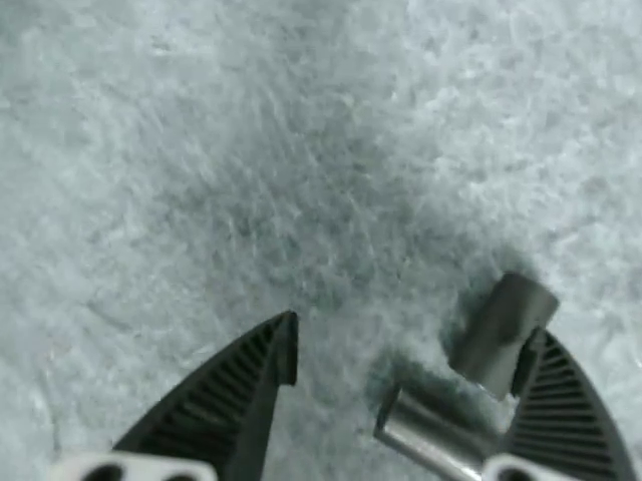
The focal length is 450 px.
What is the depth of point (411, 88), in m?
0.156
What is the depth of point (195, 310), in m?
0.148
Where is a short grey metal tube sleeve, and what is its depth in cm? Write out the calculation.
Pixel: (501, 329)
Opposite edges: (475, 382), (532, 279)
Size in the image = sqrt((532 - 475)^2 + (382 - 279)^2) = 118 px
True size: about 3.4 cm
Distance = focal length * true size / size in the image = 450 * 3.4 / 118 = 13.0 cm
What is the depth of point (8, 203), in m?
0.158
